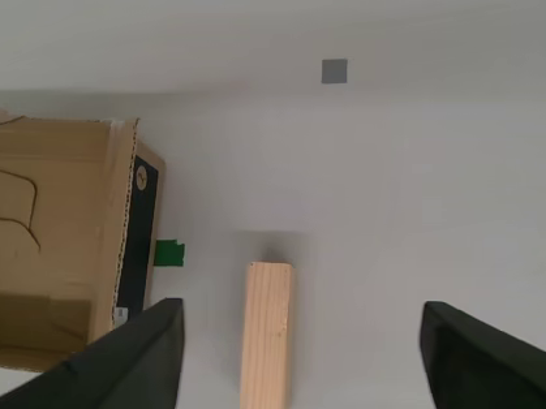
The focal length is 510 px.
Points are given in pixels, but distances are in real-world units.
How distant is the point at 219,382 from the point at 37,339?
0.186 metres

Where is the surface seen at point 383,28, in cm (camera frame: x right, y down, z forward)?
(10.4, -16.6, 49.0)

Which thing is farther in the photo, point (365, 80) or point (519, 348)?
point (365, 80)

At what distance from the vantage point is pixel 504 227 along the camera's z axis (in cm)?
44.5

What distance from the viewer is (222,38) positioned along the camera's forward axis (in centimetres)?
51.1

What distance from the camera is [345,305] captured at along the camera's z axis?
1.482ft

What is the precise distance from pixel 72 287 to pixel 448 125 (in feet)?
1.266

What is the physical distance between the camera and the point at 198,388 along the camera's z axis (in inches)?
17.97

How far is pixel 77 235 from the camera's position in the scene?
49.8 centimetres

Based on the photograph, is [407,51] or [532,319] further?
[407,51]

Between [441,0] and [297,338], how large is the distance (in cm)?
33.9

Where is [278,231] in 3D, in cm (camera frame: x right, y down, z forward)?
(0.4, 2.5, 47.2)

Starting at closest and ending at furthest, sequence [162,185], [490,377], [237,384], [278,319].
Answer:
[490,377] → [278,319] → [237,384] → [162,185]

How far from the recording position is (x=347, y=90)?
0.484 metres

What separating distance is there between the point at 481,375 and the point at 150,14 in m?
0.523

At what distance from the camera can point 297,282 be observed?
462mm

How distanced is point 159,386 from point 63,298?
0.450 m

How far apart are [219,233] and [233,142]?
89 millimetres

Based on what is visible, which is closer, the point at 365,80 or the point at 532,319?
the point at 532,319

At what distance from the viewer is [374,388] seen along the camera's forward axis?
43.5cm

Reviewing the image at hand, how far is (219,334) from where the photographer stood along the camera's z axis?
463mm

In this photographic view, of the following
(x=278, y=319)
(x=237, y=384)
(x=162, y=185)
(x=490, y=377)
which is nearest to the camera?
(x=490, y=377)

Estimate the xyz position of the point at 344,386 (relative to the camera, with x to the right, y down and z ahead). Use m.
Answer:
(0.062, 0.158, 0.439)
